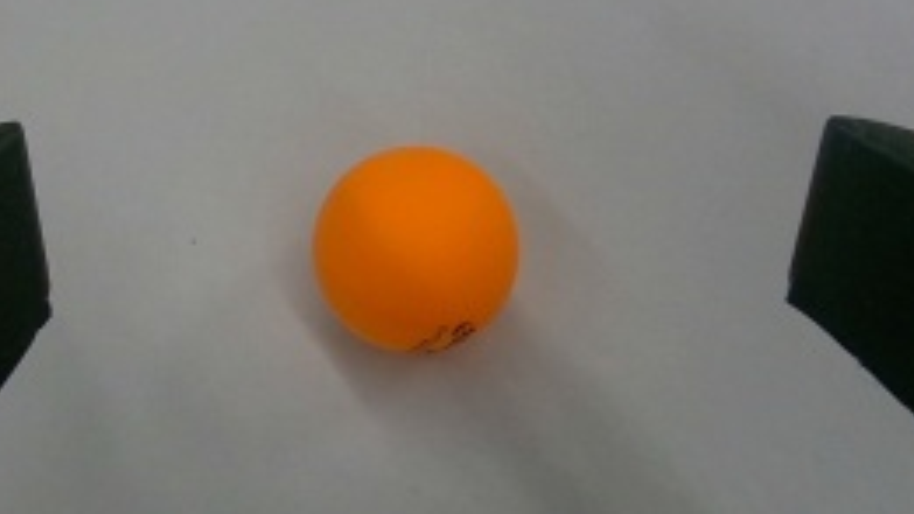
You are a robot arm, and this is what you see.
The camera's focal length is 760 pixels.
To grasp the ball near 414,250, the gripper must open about 1.5 in.
